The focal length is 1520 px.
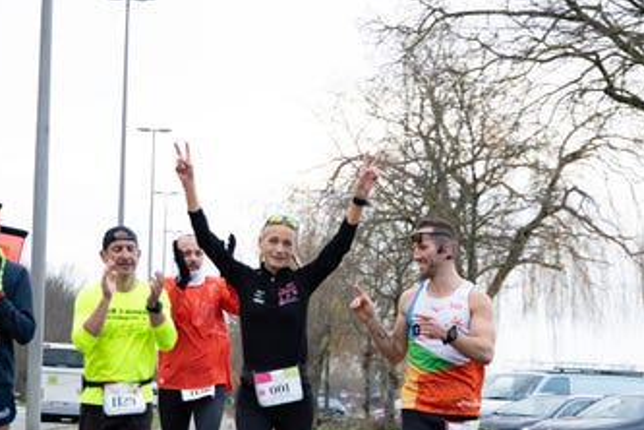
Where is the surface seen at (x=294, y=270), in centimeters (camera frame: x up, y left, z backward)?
(-32, 16, -896)

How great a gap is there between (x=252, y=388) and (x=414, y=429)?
0.97m

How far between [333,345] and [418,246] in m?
44.4

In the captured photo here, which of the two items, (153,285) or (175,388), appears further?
(175,388)

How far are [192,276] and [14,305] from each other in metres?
2.45

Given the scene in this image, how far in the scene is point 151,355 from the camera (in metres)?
9.49

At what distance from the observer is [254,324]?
8756mm

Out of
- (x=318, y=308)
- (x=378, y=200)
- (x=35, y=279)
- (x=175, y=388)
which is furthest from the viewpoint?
(x=318, y=308)

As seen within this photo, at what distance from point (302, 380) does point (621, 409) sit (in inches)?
679

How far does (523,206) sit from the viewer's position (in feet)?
105

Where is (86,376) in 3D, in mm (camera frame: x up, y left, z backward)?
(-984, 1438, -9215)

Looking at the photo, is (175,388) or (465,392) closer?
(465,392)

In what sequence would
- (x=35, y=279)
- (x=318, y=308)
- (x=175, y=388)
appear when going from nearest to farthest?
(x=175, y=388), (x=35, y=279), (x=318, y=308)

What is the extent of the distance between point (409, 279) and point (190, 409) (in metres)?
25.6

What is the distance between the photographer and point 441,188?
105 ft

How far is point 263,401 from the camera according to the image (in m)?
8.66

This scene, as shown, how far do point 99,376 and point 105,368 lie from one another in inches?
2.3

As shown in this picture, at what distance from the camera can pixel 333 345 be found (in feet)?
174

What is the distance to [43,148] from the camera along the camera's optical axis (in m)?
25.7

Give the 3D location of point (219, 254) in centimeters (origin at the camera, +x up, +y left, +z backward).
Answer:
(-23, 60, -893)

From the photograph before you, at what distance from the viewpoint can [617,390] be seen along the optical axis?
34.0m

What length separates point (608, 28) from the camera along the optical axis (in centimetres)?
1605

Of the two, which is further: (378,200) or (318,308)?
(318,308)
